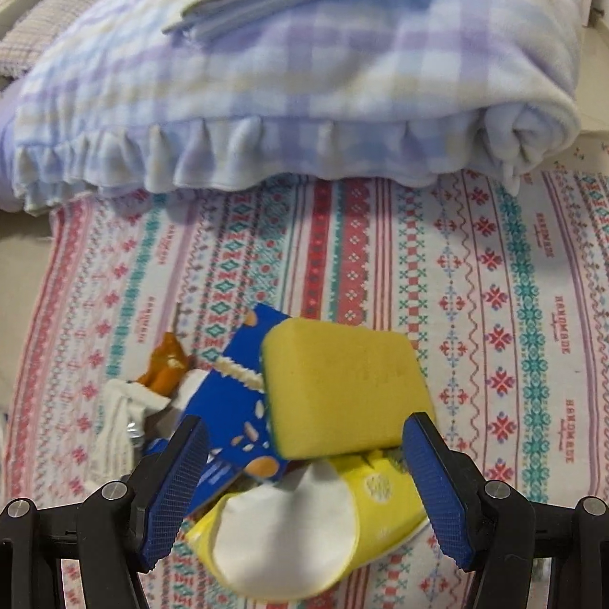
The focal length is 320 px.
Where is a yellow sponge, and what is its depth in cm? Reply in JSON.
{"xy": [344, 388], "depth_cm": 13.7}
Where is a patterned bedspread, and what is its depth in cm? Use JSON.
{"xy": [544, 308], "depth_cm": 16.9}
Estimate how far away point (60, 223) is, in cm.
28.6
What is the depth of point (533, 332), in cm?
16.7
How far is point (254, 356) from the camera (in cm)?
16.0
